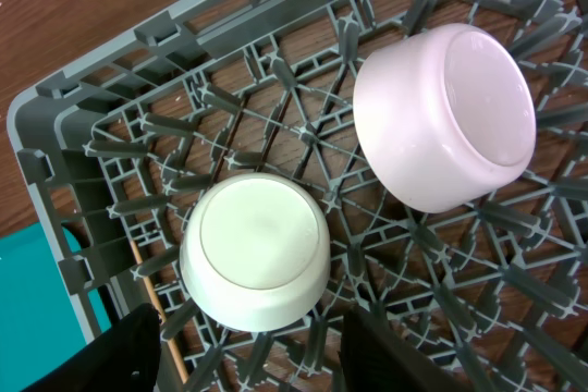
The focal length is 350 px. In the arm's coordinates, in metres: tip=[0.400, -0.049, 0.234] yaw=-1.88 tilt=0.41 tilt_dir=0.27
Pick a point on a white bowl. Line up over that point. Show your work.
White bowl: at (256, 241)
Going straight down, the gripper lands at: (302, 227)
Gap right in the image ≈ -0.029 m
Gap up in the image ≈ -0.008 m
Image right, in the arm's axes = (cos(yaw), sin(yaw)) = (cos(-1.88), sin(-1.88)) = (-0.304, -0.953)
Image up, in the arm's axes = (-sin(yaw), cos(yaw)) = (0.953, -0.304)
Move = gap right × image right + gap up × image up = -0.029 × (-0.304, -0.953) + (-0.008) × (0.953, -0.304) = (0.001, 0.030) m
Goal = tip + move = (0.400, -0.049) + (0.001, 0.030) = (0.401, -0.019) m
Length of the move = √(0.001² + 0.030²) = 0.030 m
Lined up before moving (within 0.02 m)? 0.030 ≥ 0.02, so no
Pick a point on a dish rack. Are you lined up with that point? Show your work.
Dish rack: at (207, 98)
Going straight down, the gripper lands at: (302, 227)
Gap right in the image ≈ -0.068 m
Gap up in the image ≈ 0.088 m
Image right, in the arm's axes = (cos(yaw), sin(yaw)) = (cos(-1.88), sin(-1.88)) = (-0.304, -0.953)
Image up, in the arm's axes = (-sin(yaw), cos(yaw)) = (0.953, -0.304)
Move = gap right × image right + gap up × image up = -0.068 × (-0.304, -0.953) + 0.088 × (0.953, -0.304) = (0.105, 0.038) m
Goal = tip + move = (0.400, -0.049) + (0.105, 0.038) = (0.505, -0.011) m
Length of the move = √(0.105² + 0.038²) = 0.112 m
Lined up (within 0.02 m)? 0.112 ≥ 0.02, so no
